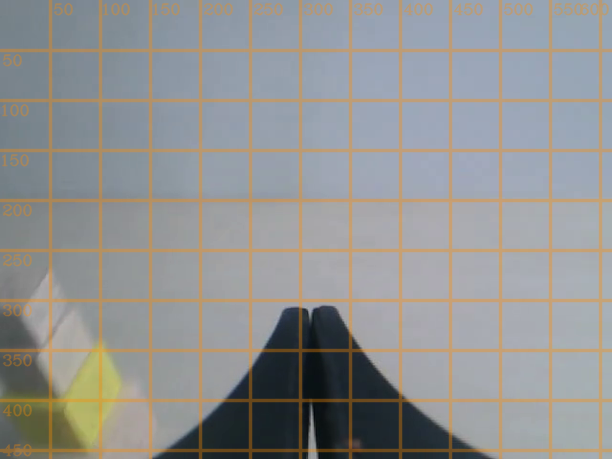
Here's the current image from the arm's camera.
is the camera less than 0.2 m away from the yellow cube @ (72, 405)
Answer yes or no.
No.

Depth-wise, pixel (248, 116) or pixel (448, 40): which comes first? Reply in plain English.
pixel (448, 40)

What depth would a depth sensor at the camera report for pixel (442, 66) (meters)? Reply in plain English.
About 0.606 m from the camera.

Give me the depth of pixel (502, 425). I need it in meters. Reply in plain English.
About 0.463 m.

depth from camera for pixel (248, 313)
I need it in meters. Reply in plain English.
Its depth is about 0.609 m.

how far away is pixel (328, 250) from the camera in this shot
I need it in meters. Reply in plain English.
Pixel (328, 250) sits about 0.684 m away.

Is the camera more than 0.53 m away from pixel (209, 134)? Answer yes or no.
Yes.

